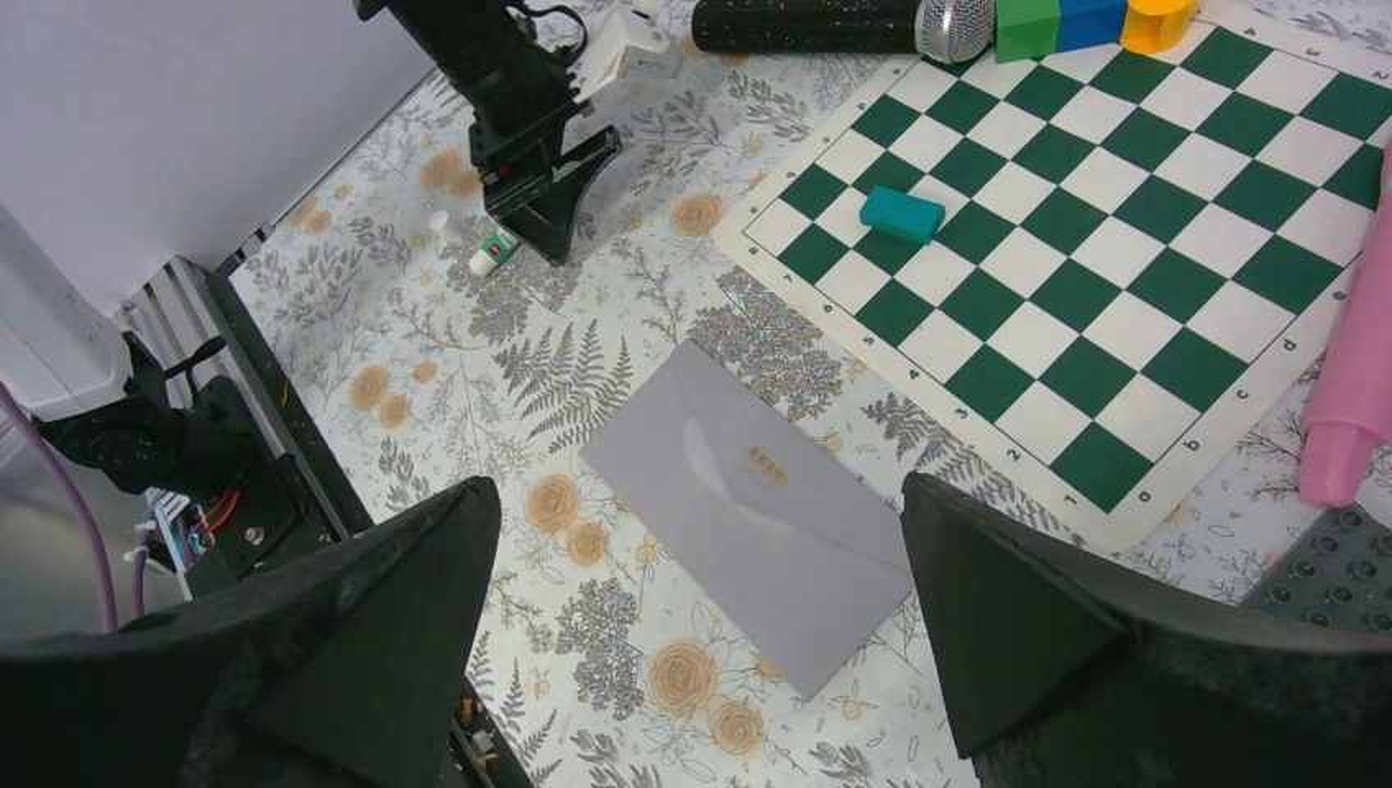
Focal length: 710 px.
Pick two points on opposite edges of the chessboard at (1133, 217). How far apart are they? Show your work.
Real size ≈ 29.9 cm
Edges: (942, 65), (1311, 360)
Size in the image = sqrt((1311 - 942)^2 + (360 - 65)^2) = 472 px
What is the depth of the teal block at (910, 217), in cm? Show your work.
Real size ≈ 4.9 cm
Edges: (866, 204), (937, 226)
Size in the image = sqrt((937 - 866)^2 + (226 - 204)^2) = 74 px
Distance = focal length * real size / size in the image = 710 * 4.9 / 74 = 47.0 cm
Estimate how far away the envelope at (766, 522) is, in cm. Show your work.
Real size ≈ 21.6 cm
Edges: (637, 393), (873, 630)
Size in the image = sqrt((873 - 637)^2 + (630 - 393)^2) = 334 px
Distance = focal length * real size / size in the image = 710 * 21.6 / 334 = 45.9 cm
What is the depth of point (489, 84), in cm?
44.4
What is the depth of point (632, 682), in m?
0.42
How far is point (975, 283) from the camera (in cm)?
44.0
